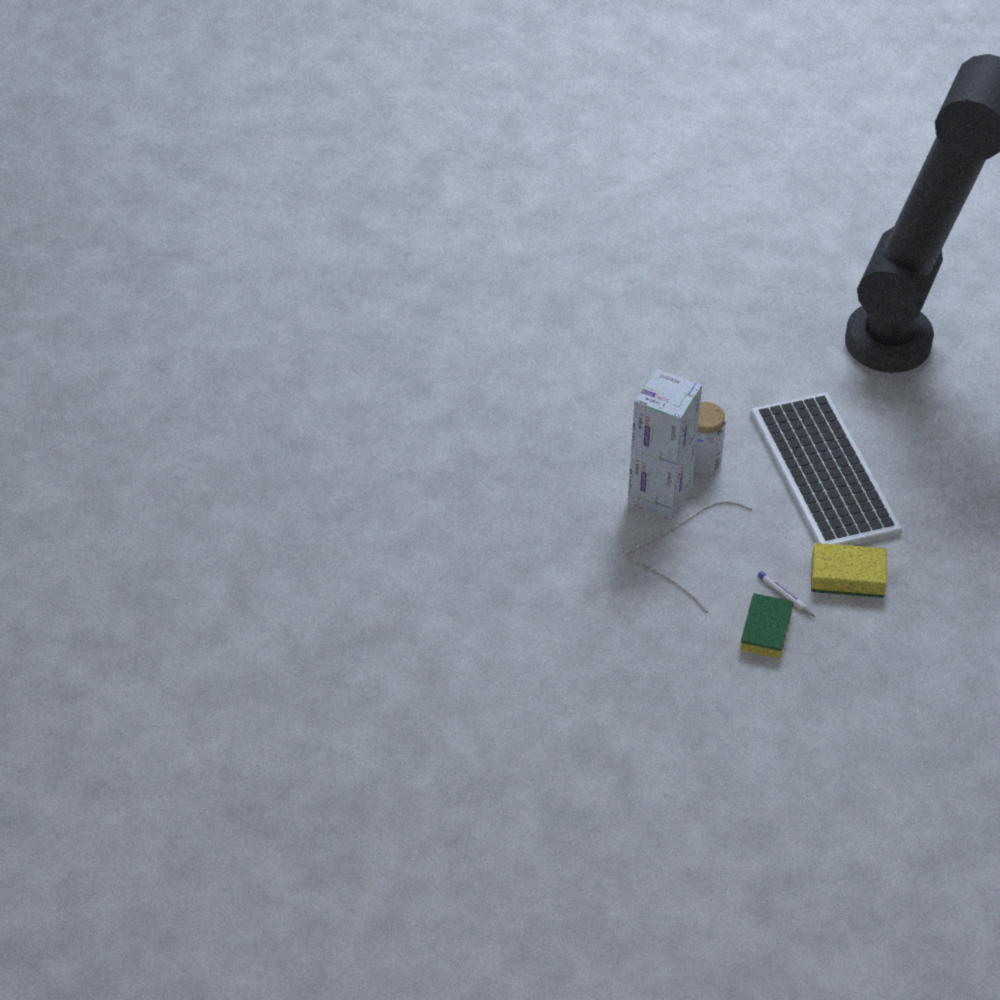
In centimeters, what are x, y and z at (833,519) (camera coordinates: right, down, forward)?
(50.1, 2.9, 354.1)

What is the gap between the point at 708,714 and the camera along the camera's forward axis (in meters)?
3.318

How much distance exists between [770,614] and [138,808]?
941mm

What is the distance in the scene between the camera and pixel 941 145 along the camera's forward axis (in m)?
3.461

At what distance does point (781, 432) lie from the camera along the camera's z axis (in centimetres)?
366.5

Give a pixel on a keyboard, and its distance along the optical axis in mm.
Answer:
(825, 471), 3606 mm

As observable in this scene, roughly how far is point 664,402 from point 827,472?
0.339 metres

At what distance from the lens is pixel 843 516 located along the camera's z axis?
3.548m

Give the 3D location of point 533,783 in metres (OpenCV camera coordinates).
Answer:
(0.046, 0.390, 3.238)

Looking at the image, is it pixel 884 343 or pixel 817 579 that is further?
pixel 884 343

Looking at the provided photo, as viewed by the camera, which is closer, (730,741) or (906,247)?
(730,741)

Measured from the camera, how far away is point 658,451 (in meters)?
3.465

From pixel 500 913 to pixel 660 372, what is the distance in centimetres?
84.6

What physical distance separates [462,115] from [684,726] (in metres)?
1.384

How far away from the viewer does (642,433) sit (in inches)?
136.00

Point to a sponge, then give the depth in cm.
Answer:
(849, 570), 345.2 cm

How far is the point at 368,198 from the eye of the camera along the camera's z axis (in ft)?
13.285

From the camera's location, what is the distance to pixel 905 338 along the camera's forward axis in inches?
147.96

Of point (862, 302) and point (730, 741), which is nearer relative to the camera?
point (730, 741)
